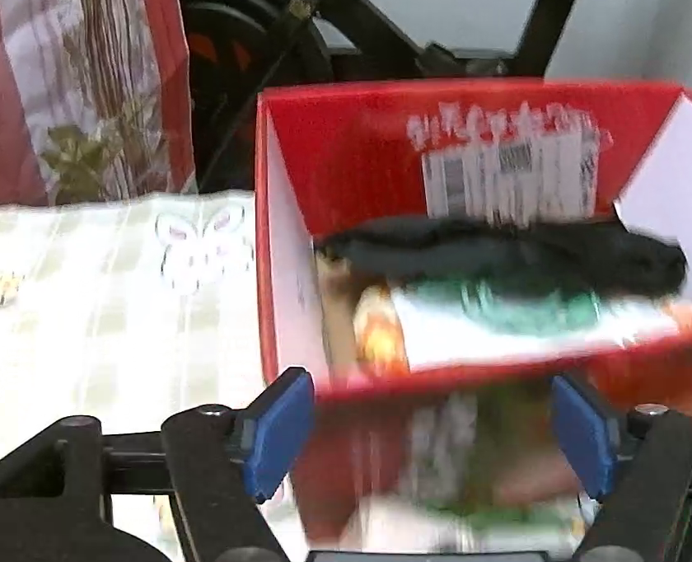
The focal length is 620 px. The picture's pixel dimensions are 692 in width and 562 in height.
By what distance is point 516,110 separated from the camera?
1.262 ft

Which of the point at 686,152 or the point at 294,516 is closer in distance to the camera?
the point at 294,516

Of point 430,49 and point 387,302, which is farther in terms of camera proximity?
point 430,49

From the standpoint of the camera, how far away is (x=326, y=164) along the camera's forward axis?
397mm

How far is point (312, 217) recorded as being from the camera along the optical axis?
0.422 metres

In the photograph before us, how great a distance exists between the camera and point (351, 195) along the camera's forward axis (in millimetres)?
414

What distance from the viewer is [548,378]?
0.212 metres

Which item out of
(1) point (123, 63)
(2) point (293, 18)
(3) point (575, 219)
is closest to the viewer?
(3) point (575, 219)

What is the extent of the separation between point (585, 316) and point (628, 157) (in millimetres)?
158

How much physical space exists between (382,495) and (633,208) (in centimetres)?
30.2

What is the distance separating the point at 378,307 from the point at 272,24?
77.7 centimetres

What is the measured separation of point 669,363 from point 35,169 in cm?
66.5

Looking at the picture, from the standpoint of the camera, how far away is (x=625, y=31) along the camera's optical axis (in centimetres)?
114.1

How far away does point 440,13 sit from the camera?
1191 mm

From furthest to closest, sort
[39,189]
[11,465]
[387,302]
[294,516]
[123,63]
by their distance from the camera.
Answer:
[123,63] > [39,189] > [387,302] > [294,516] > [11,465]

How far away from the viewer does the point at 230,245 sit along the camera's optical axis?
1.514ft

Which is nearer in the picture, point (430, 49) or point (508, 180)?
point (508, 180)

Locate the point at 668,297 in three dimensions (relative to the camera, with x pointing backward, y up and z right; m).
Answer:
(-0.354, -0.013, 0.204)

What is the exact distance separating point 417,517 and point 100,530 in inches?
7.92

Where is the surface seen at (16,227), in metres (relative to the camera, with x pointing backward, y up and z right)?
(-0.484, 0.042, -0.291)

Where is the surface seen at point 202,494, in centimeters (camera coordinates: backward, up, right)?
(-7.8, -2.9, -2.0)

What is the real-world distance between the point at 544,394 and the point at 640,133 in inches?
10.96

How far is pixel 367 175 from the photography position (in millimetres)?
405
